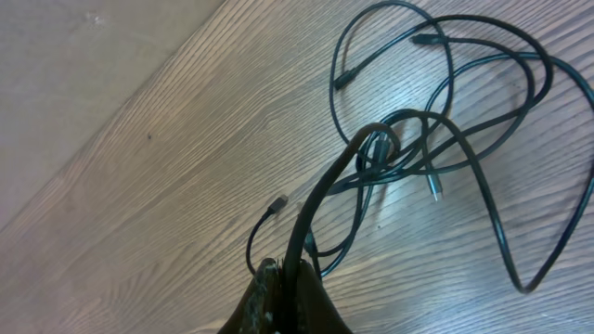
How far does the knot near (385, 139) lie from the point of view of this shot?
31.8 cm

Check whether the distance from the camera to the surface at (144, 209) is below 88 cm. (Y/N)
Y

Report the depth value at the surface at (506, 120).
27.6 cm

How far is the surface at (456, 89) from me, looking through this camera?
29.1 cm

